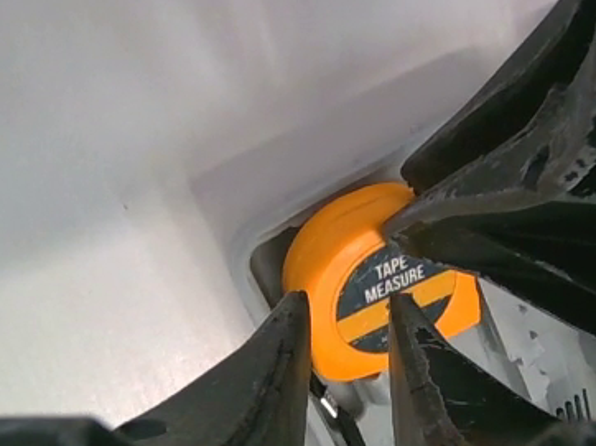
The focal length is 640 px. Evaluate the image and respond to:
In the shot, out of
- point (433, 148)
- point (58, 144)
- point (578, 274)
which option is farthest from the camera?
point (58, 144)

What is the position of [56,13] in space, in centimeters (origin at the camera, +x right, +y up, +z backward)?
(-6.6, 5.8, -18.3)

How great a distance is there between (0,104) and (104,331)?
0.071m

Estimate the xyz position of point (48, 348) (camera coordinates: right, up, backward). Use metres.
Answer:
(-0.073, -0.037, -0.195)

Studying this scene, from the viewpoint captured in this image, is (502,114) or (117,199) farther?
(117,199)

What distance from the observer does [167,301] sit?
204mm

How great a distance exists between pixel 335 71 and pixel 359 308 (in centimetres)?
7.8

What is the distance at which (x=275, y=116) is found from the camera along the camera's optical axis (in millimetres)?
206

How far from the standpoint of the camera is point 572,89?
0.100 meters

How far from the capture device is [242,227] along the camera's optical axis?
20.8 cm

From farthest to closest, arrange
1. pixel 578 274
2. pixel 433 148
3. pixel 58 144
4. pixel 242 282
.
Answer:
pixel 242 282
pixel 58 144
pixel 433 148
pixel 578 274

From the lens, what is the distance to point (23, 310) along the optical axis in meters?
0.191

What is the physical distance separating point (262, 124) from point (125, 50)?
0.045 metres

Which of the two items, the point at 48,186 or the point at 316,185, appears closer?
the point at 48,186

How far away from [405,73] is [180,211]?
0.089 meters

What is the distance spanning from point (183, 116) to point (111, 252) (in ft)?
0.152

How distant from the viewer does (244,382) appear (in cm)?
9.4

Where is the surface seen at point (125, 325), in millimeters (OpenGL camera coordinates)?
(-52, -31, -201)

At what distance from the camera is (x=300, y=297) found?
14.3cm

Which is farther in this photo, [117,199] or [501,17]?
[501,17]

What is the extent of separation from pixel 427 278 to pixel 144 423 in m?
0.134

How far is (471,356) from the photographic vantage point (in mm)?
228

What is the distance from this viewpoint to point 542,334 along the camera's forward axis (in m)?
0.238
